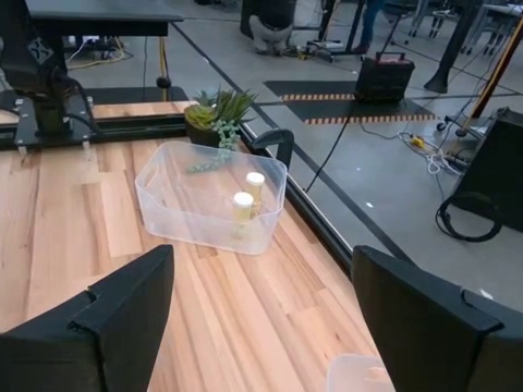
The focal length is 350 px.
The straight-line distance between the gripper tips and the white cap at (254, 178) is 16.5in.
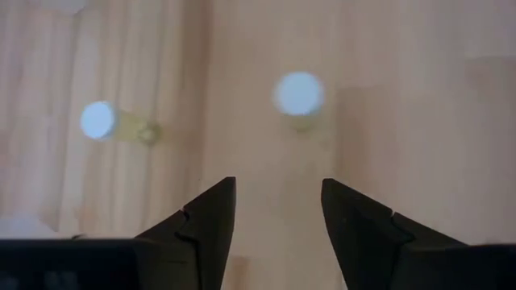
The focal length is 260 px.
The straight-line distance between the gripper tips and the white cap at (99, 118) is 5.7in.
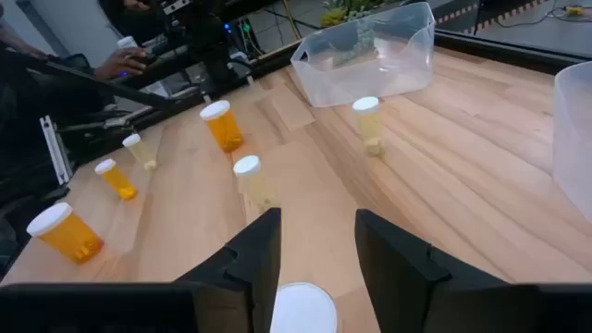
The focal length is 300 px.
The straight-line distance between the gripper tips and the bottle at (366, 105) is 8.5in.
